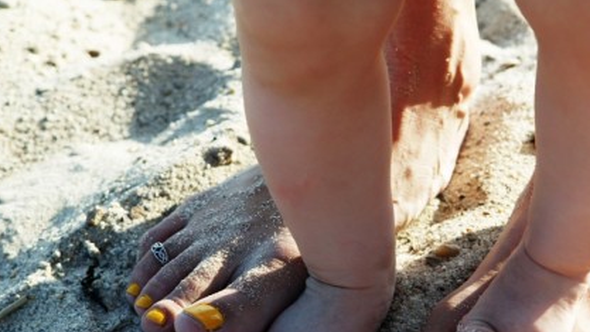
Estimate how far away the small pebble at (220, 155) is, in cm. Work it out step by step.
Edge pixels: (203, 155), (233, 155)
True span ≈ 6.5 cm
Span in the image = 233 − 203 = 30 px
Focal length ≈ 1140 px
Depth = focal length × true span ÷ span in the image = 1140 × 6.5 ÷ 30 = 247.0 cm
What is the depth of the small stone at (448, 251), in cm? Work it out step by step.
Edge pixels: (433, 255), (459, 247)
True span ≈ 5.2 cm
Span in the image = √((459 − 433)² + (255 − 247)²) = 27 px
Depth = focal length × true span ÷ span in the image = 1140 × 5.2 ÷ 27 = 219.6 cm
